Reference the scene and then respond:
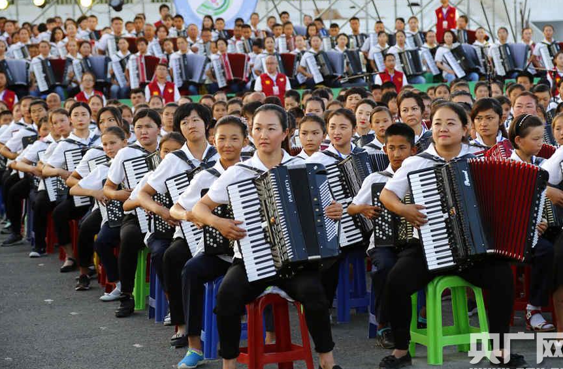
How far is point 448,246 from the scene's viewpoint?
489 cm

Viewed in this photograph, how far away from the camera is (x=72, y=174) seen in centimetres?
798

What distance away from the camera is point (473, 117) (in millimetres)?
6777

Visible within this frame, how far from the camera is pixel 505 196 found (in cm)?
490

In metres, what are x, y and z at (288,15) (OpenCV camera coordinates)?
(0.14, -3.49, 19.27)

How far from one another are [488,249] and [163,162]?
84.0 inches

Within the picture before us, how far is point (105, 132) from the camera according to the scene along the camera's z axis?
759 centimetres

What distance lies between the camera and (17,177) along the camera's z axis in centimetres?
1073

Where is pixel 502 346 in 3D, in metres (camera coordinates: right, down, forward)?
(1.19, 0.87, 5.01)

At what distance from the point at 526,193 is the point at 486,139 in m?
1.94

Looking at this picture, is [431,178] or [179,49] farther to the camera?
[179,49]

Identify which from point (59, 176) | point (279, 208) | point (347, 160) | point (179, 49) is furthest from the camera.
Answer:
point (179, 49)

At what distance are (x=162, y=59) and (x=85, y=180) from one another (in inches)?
336

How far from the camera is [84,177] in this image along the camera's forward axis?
7521 millimetres

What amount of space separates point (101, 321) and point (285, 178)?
2.57 m

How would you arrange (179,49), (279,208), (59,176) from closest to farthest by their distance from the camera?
(279,208)
(59,176)
(179,49)

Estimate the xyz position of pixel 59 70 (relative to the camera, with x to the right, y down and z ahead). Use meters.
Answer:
(-3.61, -1.86, 15.14)

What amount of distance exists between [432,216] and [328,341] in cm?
84

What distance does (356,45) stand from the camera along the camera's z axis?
18.8 metres

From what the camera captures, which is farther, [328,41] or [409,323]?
[328,41]

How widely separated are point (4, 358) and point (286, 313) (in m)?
1.77

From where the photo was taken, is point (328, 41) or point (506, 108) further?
point (328, 41)

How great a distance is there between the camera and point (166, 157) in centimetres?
591
